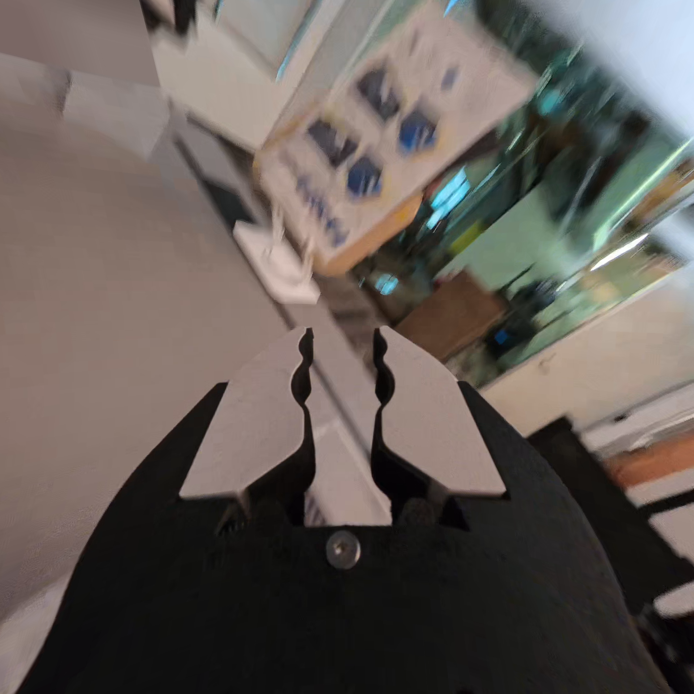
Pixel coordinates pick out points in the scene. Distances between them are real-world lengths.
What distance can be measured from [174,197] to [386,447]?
709mm

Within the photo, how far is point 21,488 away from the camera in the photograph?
0.228 meters

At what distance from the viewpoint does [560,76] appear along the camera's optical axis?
304.8 cm

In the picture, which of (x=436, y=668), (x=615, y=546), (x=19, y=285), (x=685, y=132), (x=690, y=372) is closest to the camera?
(x=436, y=668)

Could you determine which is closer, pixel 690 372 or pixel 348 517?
pixel 348 517

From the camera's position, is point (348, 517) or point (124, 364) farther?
point (348, 517)

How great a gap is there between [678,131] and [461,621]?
10.391 ft

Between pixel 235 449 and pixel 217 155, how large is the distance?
1.036 meters

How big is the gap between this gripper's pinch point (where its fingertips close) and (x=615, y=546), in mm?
935

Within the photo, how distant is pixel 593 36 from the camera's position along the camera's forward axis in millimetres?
1982

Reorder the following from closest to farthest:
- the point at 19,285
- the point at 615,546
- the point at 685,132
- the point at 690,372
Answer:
the point at 19,285
the point at 615,546
the point at 685,132
the point at 690,372

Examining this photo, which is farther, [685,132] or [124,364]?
[685,132]

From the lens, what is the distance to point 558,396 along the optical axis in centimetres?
344.1

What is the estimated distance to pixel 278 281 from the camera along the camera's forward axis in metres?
0.669

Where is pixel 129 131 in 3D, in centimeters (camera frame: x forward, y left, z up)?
(54.7, 40.8, 40.5)

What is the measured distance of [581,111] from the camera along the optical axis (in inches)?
125.74

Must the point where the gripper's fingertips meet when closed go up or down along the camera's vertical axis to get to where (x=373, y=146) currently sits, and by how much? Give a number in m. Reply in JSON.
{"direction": "up", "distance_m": 0.371}

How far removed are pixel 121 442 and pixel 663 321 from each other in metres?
4.320

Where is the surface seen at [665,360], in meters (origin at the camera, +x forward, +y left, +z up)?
(2.952, -3.230, -0.141)

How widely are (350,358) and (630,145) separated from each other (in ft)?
14.420

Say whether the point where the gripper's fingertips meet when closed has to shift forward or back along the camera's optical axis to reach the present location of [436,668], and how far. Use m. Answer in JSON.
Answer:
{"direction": "back", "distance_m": 0.107}

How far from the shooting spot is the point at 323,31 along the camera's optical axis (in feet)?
9.183

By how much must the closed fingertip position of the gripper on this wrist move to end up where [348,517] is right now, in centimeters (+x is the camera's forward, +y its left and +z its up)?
(28.5, -0.3, -25.9)

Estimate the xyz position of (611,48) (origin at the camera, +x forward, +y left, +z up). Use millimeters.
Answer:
(1947, -1766, 1998)

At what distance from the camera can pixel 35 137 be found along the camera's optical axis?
0.433 meters

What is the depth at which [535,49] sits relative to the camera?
295.9 cm

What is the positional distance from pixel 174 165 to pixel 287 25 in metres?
3.239
